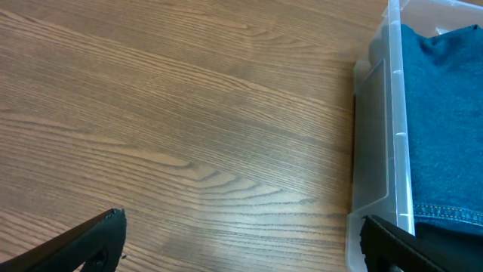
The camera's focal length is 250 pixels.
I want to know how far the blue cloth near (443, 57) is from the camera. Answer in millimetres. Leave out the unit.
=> 336
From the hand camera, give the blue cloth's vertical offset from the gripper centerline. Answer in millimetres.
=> 23 up
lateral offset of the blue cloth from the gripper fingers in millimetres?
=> 278 right
